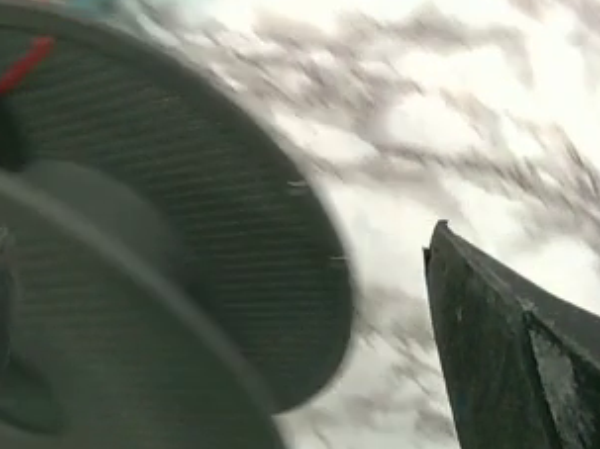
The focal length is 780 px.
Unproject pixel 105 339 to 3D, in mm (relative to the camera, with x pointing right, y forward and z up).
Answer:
(-48, 191, -28)

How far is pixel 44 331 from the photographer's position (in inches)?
7.77

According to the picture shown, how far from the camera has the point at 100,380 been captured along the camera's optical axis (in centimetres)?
20.5

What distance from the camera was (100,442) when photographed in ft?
0.752

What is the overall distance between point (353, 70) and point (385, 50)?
0.027 m

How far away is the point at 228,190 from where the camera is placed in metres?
0.237

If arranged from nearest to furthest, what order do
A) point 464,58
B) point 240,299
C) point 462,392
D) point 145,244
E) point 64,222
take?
point 462,392 → point 64,222 → point 145,244 → point 240,299 → point 464,58

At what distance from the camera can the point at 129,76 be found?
0.219 m

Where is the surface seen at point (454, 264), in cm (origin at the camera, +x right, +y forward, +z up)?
(2.5, 12.9, -0.6)

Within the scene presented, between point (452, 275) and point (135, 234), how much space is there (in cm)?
14.2

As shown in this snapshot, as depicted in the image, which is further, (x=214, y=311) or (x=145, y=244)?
(x=214, y=311)

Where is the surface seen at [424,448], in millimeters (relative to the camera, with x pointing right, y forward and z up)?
(77, 509, -139)

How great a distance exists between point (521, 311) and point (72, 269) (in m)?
0.111

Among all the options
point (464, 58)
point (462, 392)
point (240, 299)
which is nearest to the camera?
point (462, 392)

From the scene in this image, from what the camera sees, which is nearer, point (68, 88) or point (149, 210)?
point (68, 88)

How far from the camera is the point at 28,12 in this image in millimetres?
216

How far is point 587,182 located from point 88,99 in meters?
0.396

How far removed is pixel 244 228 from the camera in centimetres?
24.6

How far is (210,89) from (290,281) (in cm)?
7.3

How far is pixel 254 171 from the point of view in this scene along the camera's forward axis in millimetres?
228

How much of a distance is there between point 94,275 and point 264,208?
0.072m

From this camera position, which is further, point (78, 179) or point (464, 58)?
point (464, 58)

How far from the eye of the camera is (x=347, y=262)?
241mm
